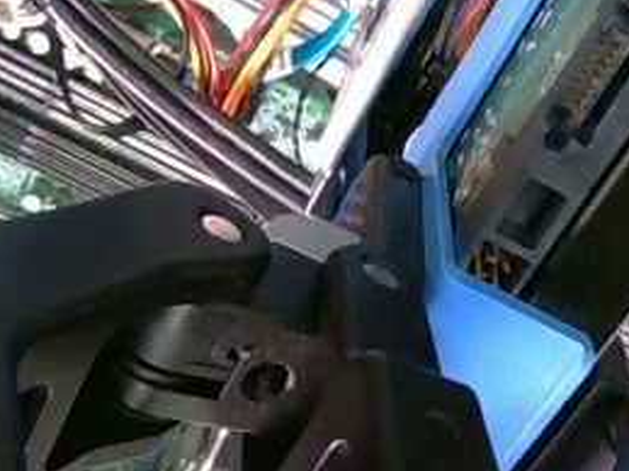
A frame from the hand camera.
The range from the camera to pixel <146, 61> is 26 centimetres.
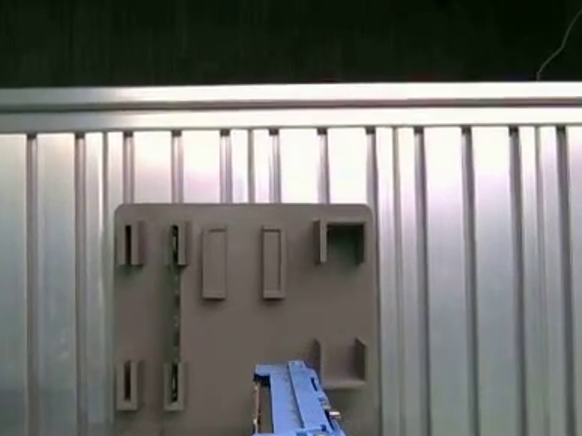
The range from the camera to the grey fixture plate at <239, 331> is 47 centimetres.
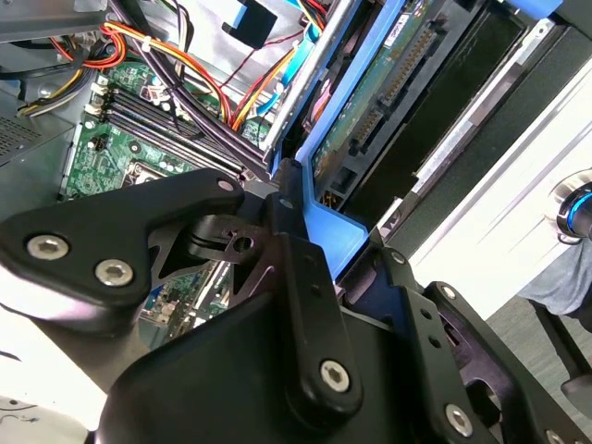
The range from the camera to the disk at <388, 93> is 15 centimetres.
